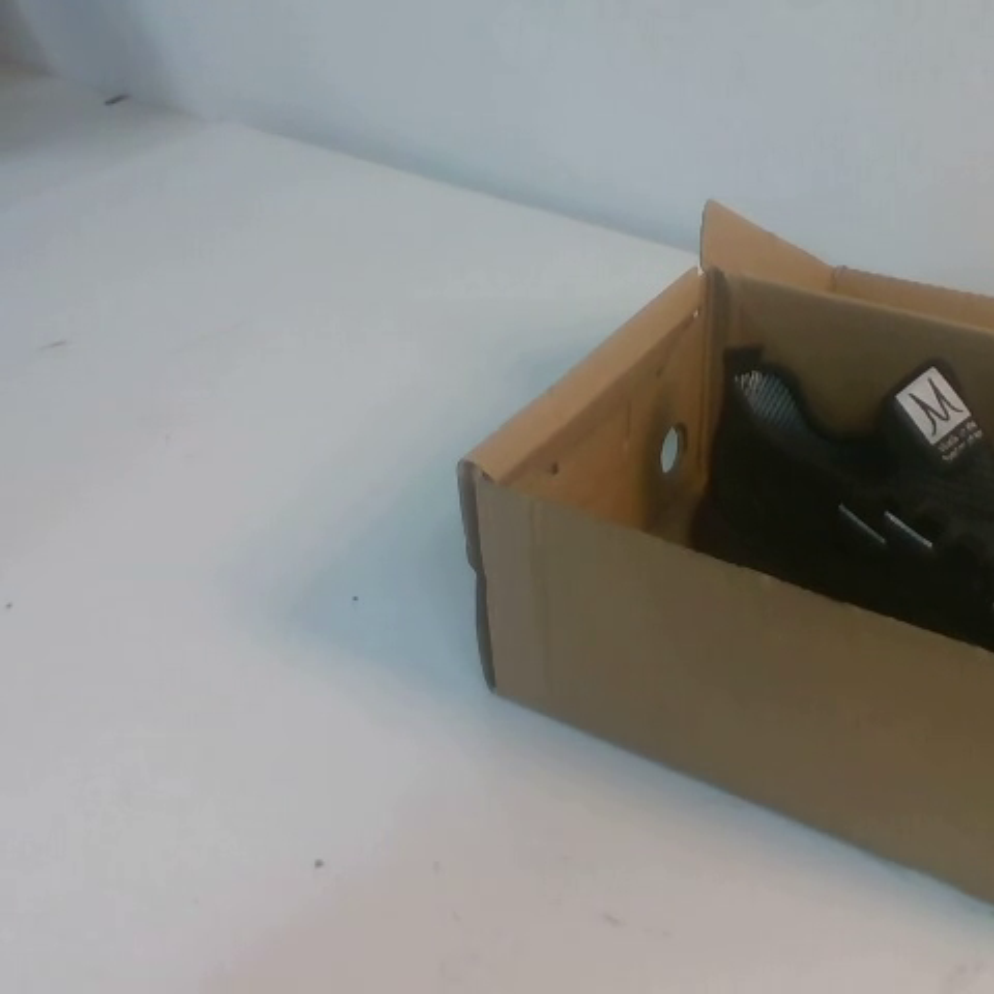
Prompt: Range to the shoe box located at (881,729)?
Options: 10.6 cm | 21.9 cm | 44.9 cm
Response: 44.9 cm

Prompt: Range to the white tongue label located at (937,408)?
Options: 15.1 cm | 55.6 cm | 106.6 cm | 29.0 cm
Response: 55.6 cm

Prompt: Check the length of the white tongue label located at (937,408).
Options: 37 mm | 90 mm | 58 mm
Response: 37 mm

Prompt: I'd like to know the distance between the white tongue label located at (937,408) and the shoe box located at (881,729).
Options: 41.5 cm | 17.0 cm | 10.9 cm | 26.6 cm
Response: 17.0 cm

